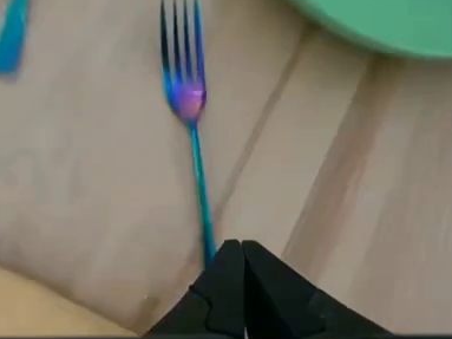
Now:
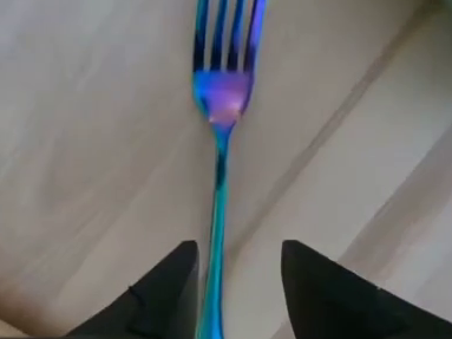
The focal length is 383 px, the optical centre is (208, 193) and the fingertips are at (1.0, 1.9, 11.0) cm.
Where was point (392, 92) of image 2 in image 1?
[299, 95]
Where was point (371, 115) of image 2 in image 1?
[289, 110]
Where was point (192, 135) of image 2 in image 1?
[170, 137]
